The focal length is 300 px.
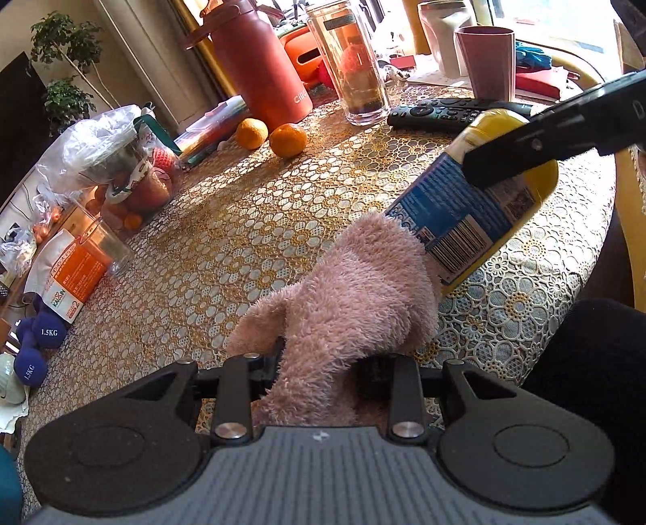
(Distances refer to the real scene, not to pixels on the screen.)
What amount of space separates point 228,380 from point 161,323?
23.0 cm

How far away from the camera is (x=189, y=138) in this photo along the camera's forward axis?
1.708 feet

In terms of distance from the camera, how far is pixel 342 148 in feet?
1.12

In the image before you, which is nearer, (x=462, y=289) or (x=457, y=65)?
(x=462, y=289)

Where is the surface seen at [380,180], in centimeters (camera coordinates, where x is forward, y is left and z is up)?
(27.9, -5.9, 8.5)

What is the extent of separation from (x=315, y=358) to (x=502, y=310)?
0.419ft

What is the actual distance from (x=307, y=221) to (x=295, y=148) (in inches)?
5.54

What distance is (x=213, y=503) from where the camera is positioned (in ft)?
0.12

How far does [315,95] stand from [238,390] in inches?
23.50

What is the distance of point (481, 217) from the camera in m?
0.12

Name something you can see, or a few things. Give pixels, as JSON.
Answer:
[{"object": "lace-covered table", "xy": [226, 226]}]

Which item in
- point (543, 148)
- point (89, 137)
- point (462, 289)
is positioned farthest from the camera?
point (89, 137)

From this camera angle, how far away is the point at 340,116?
0.41m

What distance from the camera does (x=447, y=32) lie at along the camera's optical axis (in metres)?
0.30

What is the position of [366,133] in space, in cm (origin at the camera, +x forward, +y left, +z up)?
(34.8, -5.8, 16.9)

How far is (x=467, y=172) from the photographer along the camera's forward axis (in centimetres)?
10.2

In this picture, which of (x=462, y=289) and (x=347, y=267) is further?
(x=462, y=289)

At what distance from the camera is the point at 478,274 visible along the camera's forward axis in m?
0.18
